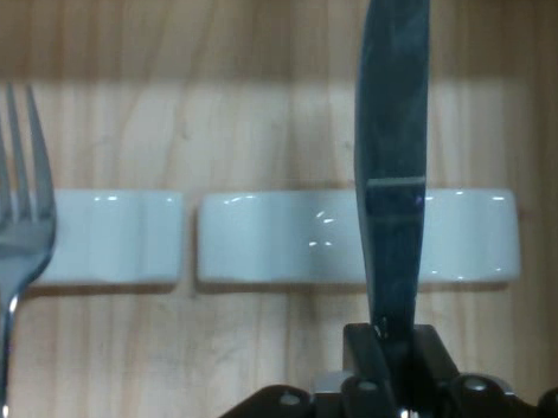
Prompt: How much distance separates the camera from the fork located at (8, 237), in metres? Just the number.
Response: 0.248

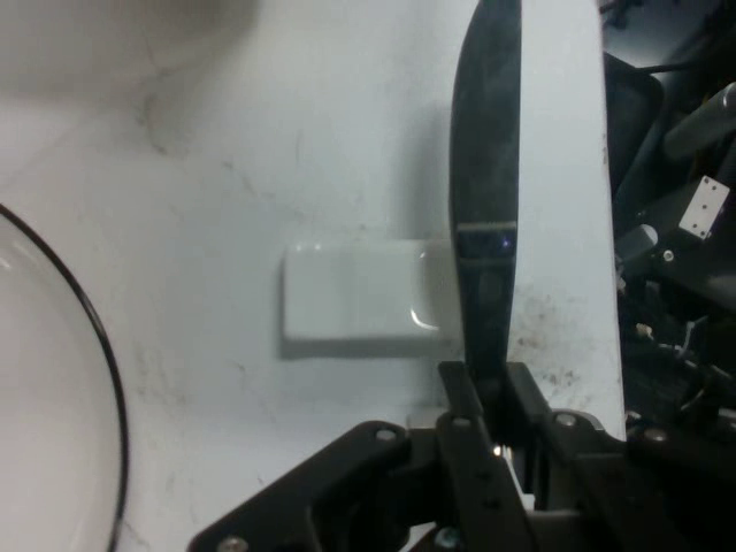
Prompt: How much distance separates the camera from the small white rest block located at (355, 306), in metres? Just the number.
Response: 0.209

